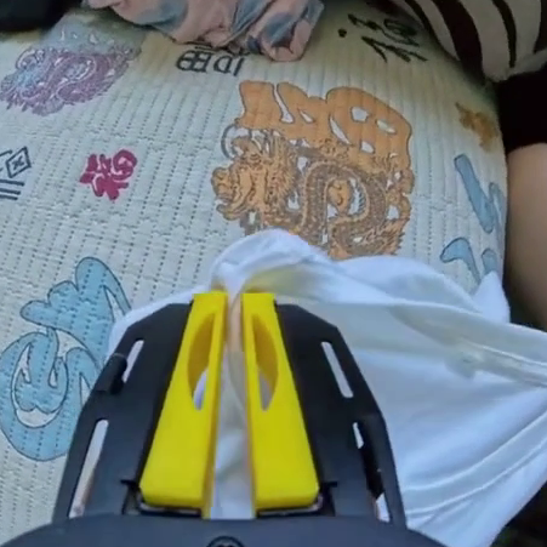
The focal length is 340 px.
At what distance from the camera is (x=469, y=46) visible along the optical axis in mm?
332

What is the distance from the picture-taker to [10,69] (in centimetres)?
34.4

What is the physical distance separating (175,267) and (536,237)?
385 mm

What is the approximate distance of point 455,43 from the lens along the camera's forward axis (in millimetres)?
347

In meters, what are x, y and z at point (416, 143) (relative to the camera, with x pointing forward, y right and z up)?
(0.356, 0.164, 0.147)

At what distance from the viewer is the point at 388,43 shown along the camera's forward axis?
41.0 cm

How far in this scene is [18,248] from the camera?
0.280 metres

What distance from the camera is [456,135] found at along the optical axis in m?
0.370

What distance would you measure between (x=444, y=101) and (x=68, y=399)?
1.772ft

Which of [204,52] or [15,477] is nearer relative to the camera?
[15,477]

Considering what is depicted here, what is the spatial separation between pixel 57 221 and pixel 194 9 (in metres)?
0.301

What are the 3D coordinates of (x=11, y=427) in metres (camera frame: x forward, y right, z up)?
(0.233, -0.238, -0.142)

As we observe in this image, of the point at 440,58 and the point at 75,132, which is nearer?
the point at 75,132

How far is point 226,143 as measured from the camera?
332mm

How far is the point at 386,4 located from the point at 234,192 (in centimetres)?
42.5

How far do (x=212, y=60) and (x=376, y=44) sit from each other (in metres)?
0.228

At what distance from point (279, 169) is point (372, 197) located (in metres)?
0.097

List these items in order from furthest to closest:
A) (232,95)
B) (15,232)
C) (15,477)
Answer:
(232,95) > (15,232) > (15,477)

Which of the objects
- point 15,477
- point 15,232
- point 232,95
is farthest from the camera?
point 232,95

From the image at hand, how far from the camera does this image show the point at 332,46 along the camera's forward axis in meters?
0.393

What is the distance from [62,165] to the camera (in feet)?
1.015

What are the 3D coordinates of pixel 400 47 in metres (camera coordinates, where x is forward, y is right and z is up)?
(0.409, 0.187, 0.318)

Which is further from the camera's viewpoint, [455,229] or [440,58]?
[440,58]
